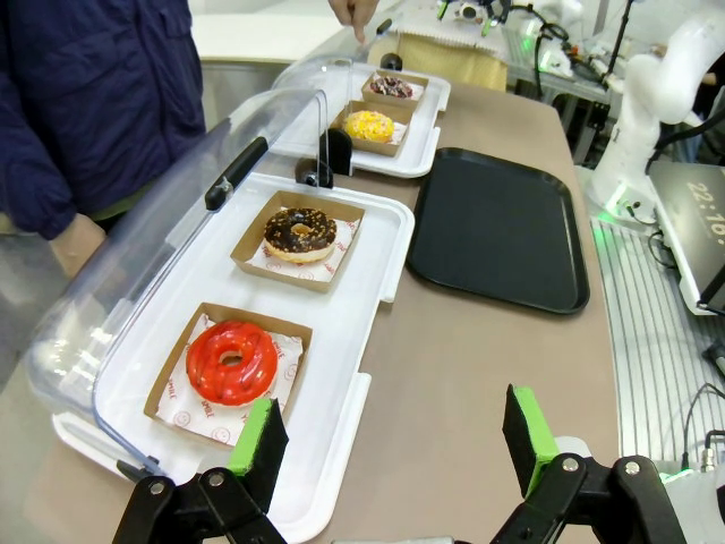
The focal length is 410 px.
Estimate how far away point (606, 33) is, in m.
1.982
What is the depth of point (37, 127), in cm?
43.7
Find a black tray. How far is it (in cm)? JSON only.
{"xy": [496, 237], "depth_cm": 58.2}
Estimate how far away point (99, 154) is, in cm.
52.6
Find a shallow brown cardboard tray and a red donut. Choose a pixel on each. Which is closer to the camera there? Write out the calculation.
Shallow brown cardboard tray: at (283, 198), depth: about 56.0 cm
Red donut: at (235, 384), depth: about 36.0 cm
Comparison: 36.0 < 56.0
Answer: red donut
